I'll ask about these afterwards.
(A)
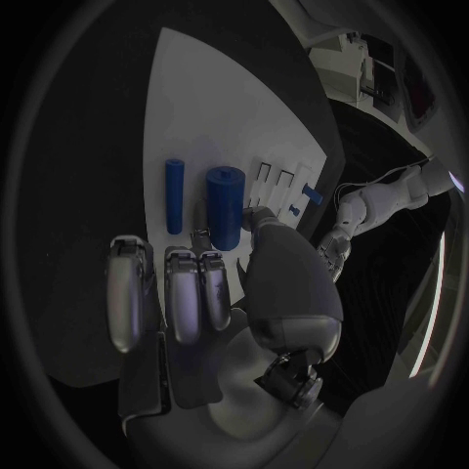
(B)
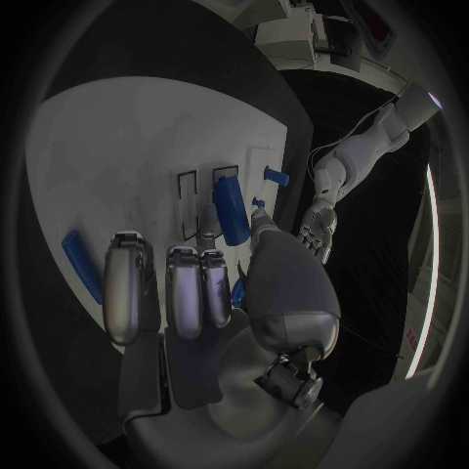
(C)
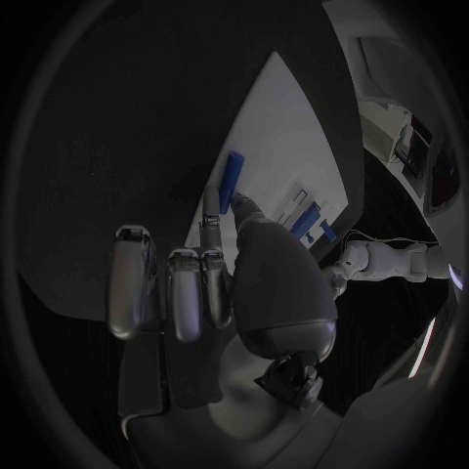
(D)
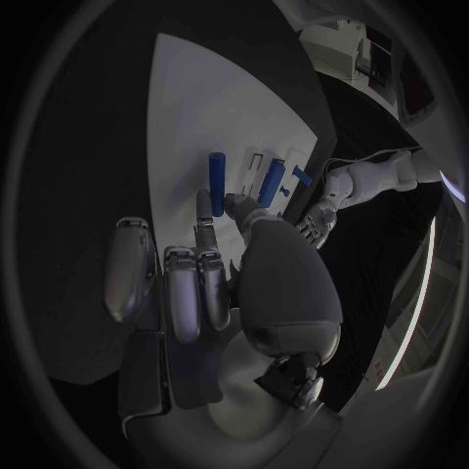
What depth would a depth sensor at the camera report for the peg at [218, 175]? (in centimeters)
roughly 11.9 centimeters

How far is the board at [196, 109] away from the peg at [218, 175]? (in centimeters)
roughly 5.3 centimeters

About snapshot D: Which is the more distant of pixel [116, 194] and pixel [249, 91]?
pixel [249, 91]

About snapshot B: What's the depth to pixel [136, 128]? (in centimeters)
roughly 7.1 centimeters

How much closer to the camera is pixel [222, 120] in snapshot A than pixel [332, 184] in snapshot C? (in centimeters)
10.4 centimeters

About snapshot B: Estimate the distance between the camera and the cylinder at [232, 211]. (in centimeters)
roughly 13.1 centimeters

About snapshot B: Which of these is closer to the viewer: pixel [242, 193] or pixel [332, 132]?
pixel [242, 193]

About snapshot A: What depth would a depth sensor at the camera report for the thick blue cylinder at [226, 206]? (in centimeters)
roughly 10.4 centimeters

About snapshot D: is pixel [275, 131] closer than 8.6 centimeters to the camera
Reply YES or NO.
NO

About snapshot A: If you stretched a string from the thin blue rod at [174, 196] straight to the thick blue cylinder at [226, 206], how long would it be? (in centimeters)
roughly 4.1 centimeters

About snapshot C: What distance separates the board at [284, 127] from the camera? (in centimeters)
roughly 11.1 centimeters

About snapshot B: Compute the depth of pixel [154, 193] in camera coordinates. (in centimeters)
roughly 10.2 centimeters

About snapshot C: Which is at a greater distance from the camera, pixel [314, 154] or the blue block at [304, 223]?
the blue block at [304, 223]

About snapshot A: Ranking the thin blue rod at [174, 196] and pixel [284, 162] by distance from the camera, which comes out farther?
pixel [284, 162]

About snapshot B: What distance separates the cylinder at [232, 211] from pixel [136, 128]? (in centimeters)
roughly 10.4 centimeters

